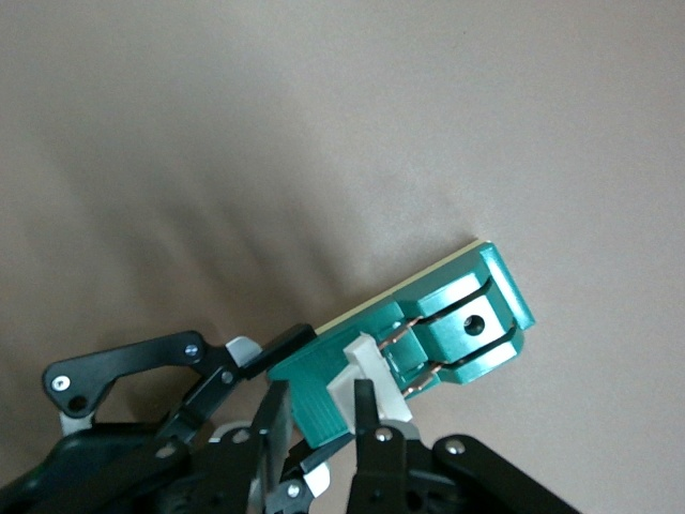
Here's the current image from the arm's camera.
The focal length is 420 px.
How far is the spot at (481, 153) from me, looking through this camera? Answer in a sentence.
The spot at (481, 153) sits about 20.7 cm away.
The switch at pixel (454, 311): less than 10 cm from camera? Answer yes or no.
no
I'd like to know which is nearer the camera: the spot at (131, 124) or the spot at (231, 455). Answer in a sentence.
I'd say the spot at (231, 455).
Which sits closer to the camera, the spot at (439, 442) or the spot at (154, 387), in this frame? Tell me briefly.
Going with the spot at (439, 442).
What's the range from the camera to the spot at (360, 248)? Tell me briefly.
Maybe 21.1 cm.
